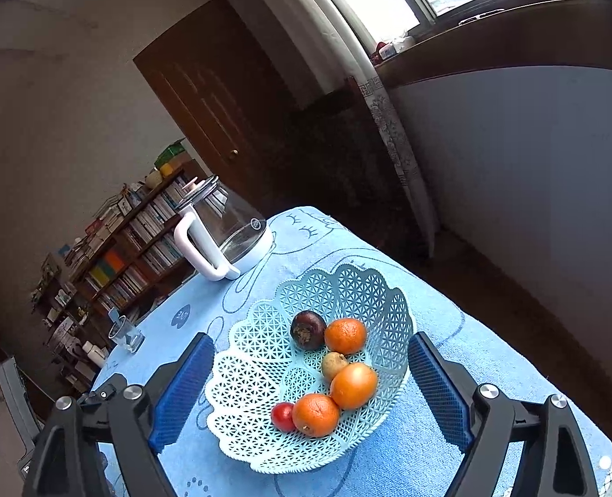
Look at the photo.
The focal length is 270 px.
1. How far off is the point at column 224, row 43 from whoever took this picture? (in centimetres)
142.5 cm
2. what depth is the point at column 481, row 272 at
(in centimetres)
96.4 cm
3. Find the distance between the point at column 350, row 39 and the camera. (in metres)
0.780 m
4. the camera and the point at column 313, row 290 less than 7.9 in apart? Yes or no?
No
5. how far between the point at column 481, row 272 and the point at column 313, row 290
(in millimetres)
977 mm
